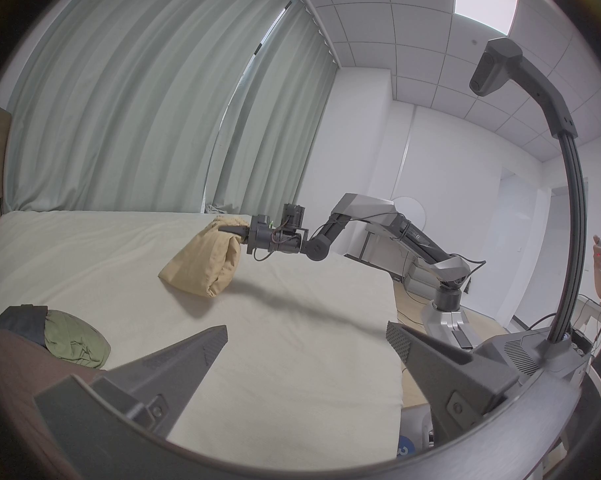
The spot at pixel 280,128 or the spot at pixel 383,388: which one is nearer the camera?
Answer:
The spot at pixel 383,388
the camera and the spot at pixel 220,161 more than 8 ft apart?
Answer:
No
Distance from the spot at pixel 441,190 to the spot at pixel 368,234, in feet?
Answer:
About 4.6 ft
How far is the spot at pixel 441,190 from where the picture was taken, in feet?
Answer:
About 6.9 ft
